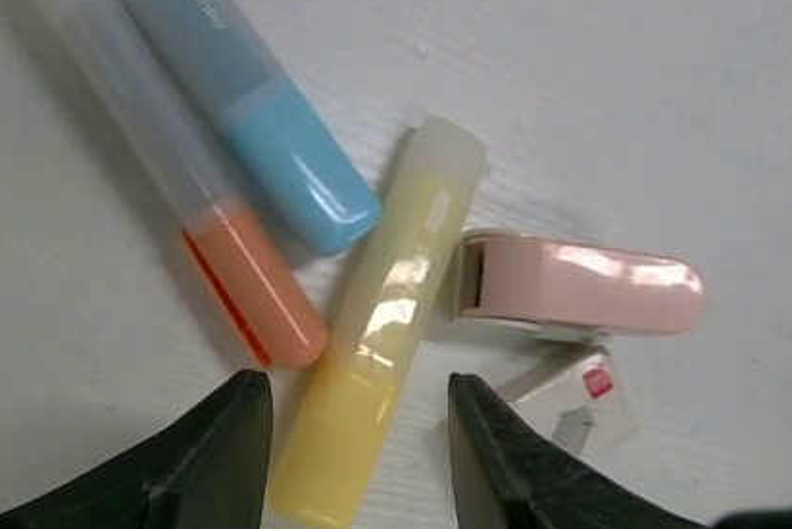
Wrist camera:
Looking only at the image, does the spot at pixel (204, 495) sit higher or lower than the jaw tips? lower
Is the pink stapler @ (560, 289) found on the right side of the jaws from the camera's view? yes
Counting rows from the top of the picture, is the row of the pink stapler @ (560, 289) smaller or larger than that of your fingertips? smaller
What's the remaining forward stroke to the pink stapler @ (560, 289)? 0.048 m
